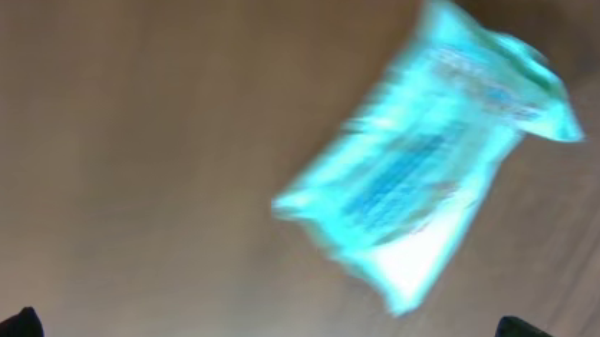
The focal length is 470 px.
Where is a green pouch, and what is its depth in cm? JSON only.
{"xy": [383, 198], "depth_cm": 20.9}
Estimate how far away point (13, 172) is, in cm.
37.2
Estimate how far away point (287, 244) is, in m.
0.265
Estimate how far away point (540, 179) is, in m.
0.208
